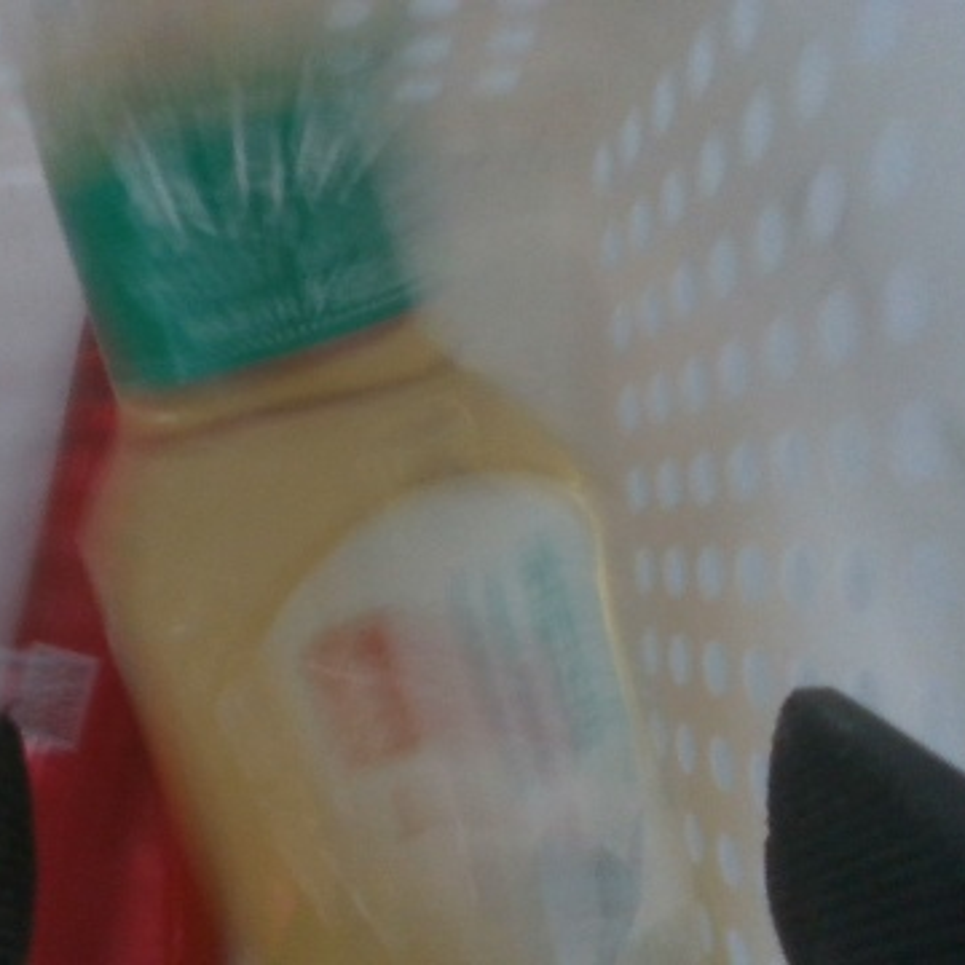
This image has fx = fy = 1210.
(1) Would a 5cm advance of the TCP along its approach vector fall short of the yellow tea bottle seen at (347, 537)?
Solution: yes
